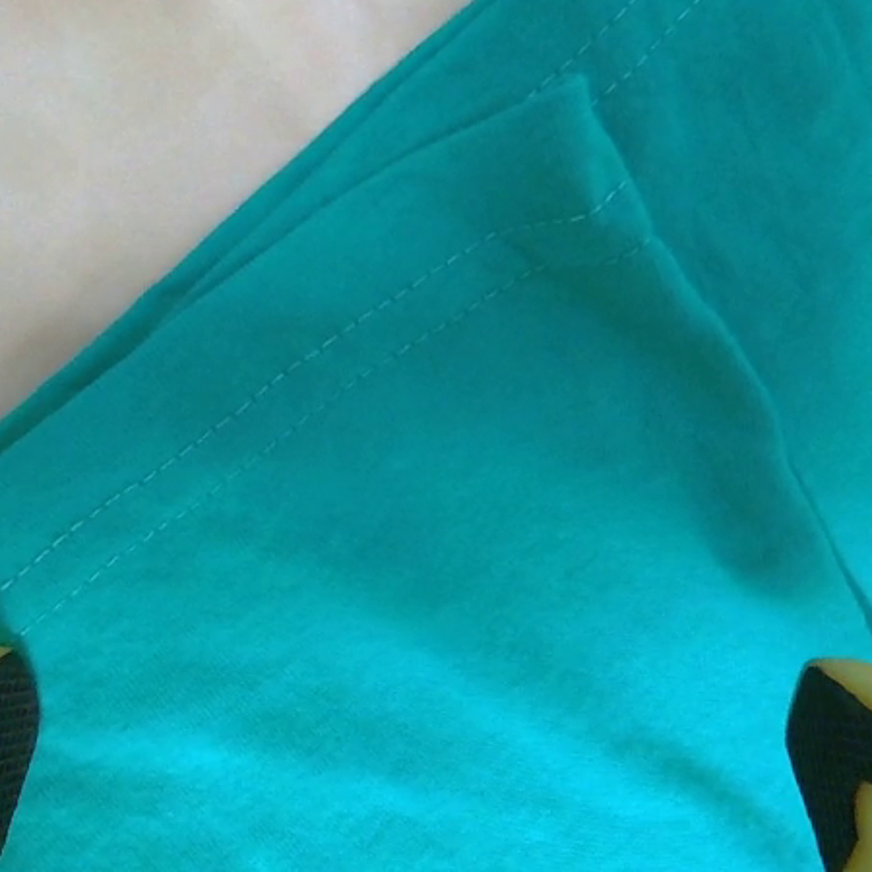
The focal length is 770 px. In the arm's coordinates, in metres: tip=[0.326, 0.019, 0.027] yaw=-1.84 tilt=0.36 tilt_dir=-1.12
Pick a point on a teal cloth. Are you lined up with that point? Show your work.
Teal cloth: pixel (595, 396)
Going straight down, the gripper lands at: (380, 631)
Gap right in the image ≈ 0.032 m
Gap up in the image ≈ 0.034 m
Image right, in the arm's axes = (cos(yaw), sin(yaw)) = (cos(-1.84), sin(-1.84)) = (-0.266, -0.964)
Image up, in the arm's axes = (-sin(yaw), cos(yaw)) = (0.964, -0.266)
Move = gap right × image right + gap up × image up = 0.032 × (-0.266, -0.964) + 0.034 × (0.964, -0.266) = (0.024, -0.040) m
Goal = tip + move = (0.326, 0.019) + (0.024, -0.040) = (0.350, -0.021) m
Length of the move = √(0.024² + (-0.040)²) = 0.047 m
Lined up (within 0.02 m)? 0.047 ≥ 0.02, so no
